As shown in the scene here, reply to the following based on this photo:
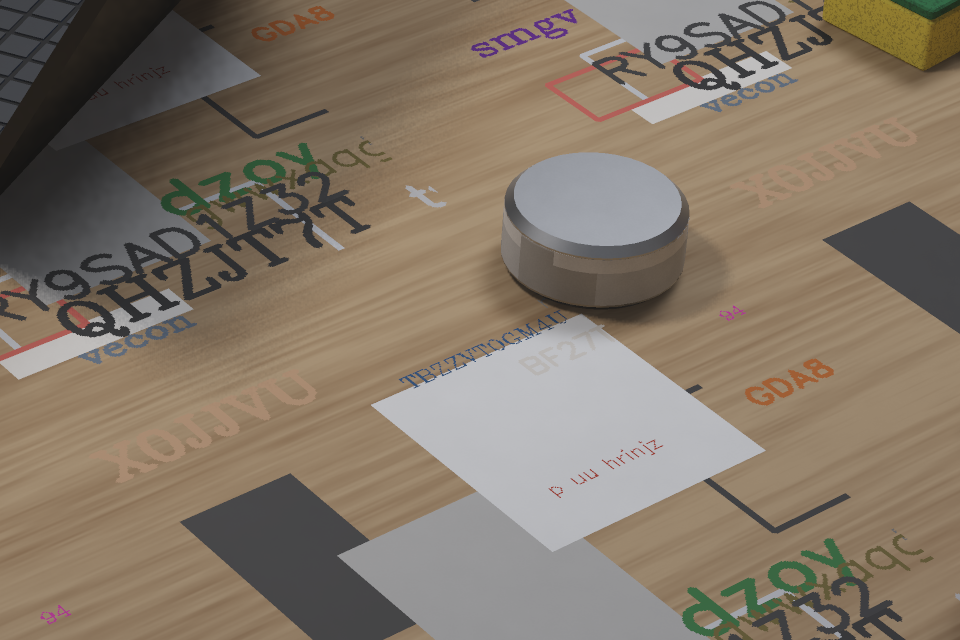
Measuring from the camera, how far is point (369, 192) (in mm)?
1774

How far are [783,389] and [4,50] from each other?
1.427ft

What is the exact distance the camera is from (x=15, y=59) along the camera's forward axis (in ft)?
6.00

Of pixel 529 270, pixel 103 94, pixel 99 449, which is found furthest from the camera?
pixel 103 94

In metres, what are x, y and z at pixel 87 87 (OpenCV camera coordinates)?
(-0.187, -0.111, 1.794)

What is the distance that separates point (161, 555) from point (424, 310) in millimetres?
211

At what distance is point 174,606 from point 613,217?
30.7 cm

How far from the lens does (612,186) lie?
1727 millimetres

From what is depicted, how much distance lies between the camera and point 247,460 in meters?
1.60

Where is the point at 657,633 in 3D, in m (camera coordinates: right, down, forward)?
(0.072, 0.127, 1.524)

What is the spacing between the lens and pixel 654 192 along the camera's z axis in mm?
1725

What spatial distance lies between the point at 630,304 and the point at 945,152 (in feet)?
0.71

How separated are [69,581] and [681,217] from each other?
35.1 cm

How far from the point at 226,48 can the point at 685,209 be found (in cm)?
28.2

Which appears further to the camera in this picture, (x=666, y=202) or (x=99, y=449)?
(x=666, y=202)

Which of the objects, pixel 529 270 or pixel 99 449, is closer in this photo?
pixel 99 449

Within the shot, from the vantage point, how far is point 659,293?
171.2cm

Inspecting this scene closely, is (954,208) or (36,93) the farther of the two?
(954,208)

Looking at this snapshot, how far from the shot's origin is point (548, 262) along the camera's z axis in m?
1.70

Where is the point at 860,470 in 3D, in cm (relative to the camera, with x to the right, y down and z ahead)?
(16.4, 6.5, 162.0)

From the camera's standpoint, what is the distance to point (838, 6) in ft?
6.28

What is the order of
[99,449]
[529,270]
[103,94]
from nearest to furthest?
1. [99,449]
2. [529,270]
3. [103,94]

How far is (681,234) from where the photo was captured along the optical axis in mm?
1707
